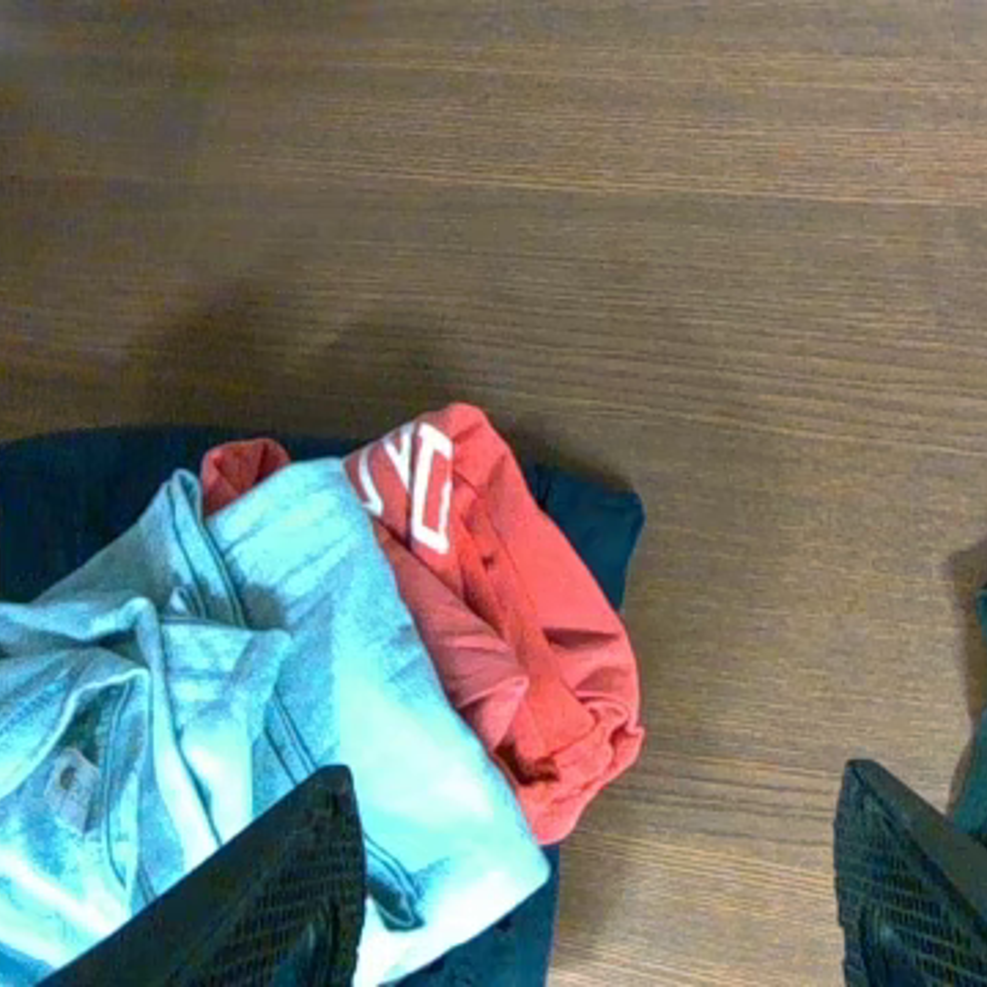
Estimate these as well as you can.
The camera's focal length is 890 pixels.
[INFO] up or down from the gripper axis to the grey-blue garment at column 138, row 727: Down.
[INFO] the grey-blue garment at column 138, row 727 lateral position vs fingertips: Left 14.2 cm.
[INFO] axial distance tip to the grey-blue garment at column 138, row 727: 14.0 cm.
